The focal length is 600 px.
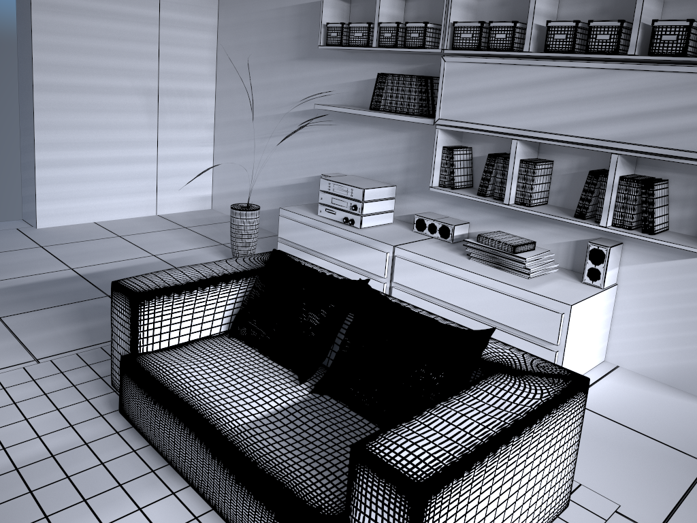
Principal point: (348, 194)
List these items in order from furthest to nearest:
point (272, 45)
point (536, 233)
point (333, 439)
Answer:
point (272, 45), point (536, 233), point (333, 439)

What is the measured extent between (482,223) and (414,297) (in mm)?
702

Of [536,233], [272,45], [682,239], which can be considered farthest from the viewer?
[272,45]

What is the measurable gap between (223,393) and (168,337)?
1.49 feet

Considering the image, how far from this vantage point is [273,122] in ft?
17.4

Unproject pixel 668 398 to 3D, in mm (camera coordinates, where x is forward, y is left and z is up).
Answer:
(2979, -1587, -1009)

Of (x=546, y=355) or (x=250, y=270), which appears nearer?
(x=250, y=270)

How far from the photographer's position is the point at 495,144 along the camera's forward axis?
3.72m

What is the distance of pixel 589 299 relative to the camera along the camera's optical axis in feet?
9.88

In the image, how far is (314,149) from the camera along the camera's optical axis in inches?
194

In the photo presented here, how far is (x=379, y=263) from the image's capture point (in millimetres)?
3725

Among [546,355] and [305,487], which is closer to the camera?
[305,487]

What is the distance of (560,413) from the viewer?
1.81 m

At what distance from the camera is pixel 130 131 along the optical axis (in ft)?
17.7

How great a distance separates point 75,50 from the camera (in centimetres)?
494

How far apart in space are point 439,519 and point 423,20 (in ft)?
10.8

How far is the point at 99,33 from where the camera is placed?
5046 millimetres

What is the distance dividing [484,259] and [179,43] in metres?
3.64

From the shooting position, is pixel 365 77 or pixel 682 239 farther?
pixel 365 77

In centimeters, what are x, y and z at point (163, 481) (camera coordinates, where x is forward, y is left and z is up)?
(210, 65, -100)

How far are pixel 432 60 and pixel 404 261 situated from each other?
1.39 m

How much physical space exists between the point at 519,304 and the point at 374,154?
179 cm

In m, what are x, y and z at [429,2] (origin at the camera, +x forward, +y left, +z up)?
(4.00, -0.54, 1.28)
